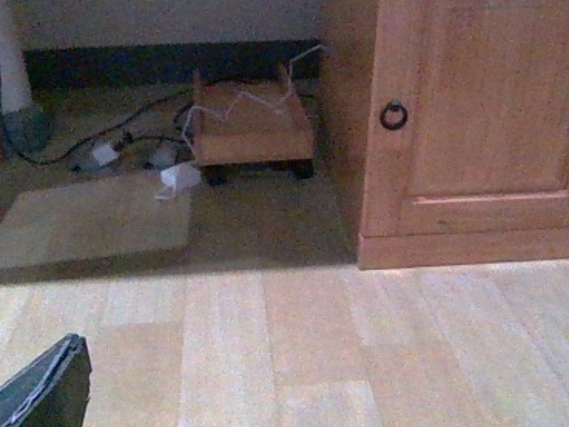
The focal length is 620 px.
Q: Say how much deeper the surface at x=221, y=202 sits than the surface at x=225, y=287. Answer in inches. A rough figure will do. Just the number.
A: 9
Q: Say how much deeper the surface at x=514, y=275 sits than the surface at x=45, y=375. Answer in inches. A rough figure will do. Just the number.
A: 36
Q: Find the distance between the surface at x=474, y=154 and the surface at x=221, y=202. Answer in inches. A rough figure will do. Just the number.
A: 20
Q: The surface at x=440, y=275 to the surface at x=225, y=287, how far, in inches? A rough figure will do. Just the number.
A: 14
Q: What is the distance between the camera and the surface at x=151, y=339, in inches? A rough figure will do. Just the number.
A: 36
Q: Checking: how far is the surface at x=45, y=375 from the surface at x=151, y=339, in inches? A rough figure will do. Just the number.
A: 34
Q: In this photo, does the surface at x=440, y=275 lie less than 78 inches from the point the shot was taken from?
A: yep
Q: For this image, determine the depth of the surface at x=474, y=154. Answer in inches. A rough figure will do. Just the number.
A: 38
